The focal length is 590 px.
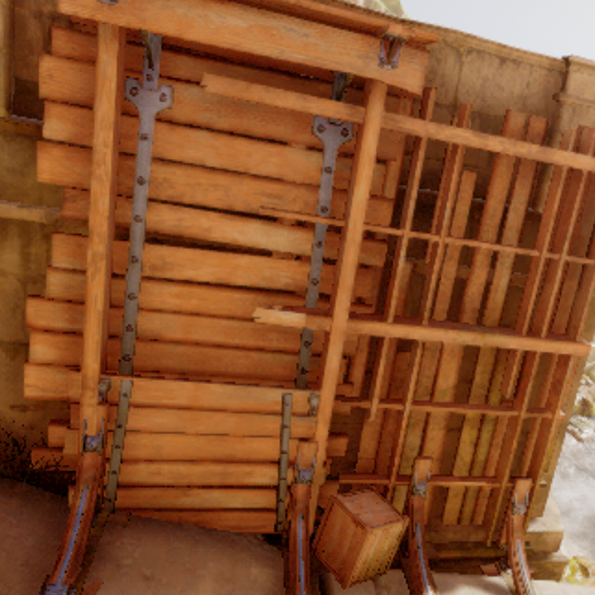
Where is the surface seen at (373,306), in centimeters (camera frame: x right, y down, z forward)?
(78, 9, 580)

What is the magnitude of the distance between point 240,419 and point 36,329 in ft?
6.14

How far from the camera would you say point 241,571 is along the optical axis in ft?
17.9

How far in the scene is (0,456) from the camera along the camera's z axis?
5.70 meters

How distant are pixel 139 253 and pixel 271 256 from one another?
1099 millimetres

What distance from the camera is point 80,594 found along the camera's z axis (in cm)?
482

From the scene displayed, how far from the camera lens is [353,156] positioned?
210 inches

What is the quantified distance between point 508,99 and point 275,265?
2.76m

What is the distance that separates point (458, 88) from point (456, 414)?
3.40 m

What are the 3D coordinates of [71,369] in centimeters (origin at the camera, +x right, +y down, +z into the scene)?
(-183, 62, 545)

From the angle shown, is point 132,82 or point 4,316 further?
point 4,316

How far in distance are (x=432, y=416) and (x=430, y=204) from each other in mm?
2247

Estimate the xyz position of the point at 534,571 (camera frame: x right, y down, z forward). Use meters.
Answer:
(2.84, 3.30, 6.61)

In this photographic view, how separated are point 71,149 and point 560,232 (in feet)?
14.5

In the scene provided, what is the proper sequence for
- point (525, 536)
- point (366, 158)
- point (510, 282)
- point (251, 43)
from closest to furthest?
1. point (251, 43)
2. point (366, 158)
3. point (510, 282)
4. point (525, 536)

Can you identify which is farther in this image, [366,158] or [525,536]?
[525,536]

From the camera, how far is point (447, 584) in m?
5.92

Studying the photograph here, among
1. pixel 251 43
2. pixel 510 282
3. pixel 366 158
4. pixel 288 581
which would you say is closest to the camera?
pixel 251 43

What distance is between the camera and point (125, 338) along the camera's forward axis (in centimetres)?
564

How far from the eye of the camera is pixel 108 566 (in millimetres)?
5133

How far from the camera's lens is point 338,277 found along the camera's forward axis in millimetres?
5399

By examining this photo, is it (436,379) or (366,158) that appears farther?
(436,379)

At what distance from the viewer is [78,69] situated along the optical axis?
16.6 ft
